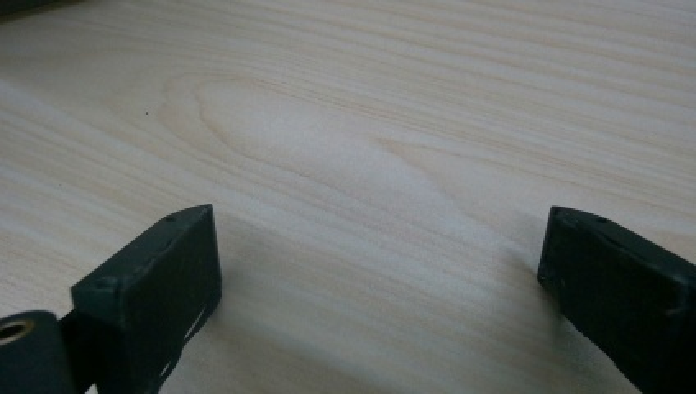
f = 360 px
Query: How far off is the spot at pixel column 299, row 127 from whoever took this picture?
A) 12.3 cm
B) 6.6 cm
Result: A
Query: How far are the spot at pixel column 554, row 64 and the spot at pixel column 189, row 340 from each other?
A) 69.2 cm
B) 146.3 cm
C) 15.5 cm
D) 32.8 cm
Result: C
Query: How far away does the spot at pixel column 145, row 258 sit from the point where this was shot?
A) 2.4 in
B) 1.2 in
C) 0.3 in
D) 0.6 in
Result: A
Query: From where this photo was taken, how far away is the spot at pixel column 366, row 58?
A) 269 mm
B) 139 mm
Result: B
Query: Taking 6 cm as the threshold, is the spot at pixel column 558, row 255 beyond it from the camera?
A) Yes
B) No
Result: A
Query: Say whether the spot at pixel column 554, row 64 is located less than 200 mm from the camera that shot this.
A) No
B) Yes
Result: B
